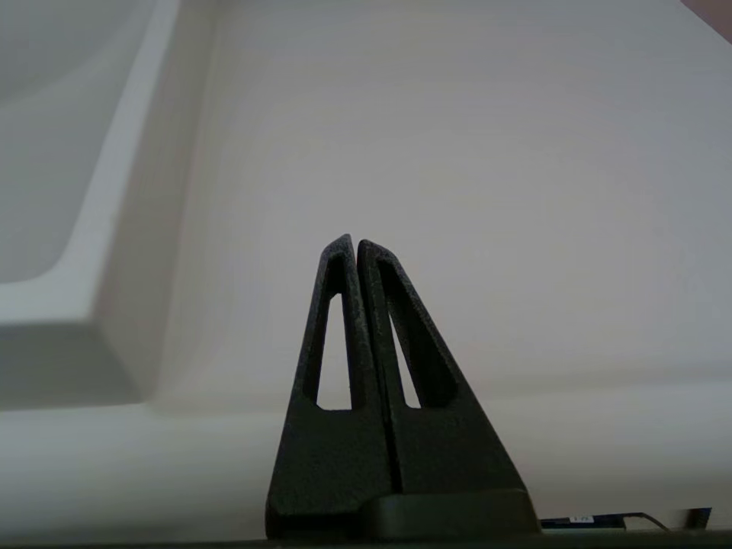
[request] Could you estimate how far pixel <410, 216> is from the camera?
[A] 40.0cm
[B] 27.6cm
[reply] B
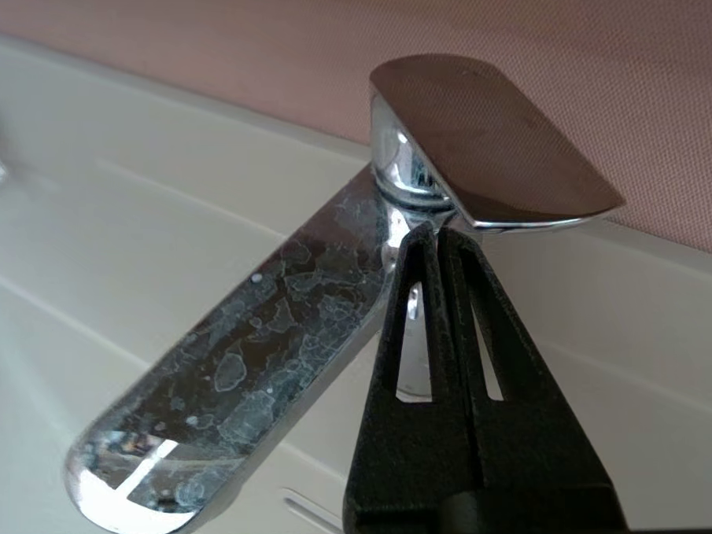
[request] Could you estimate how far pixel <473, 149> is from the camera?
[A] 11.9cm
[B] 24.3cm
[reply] A
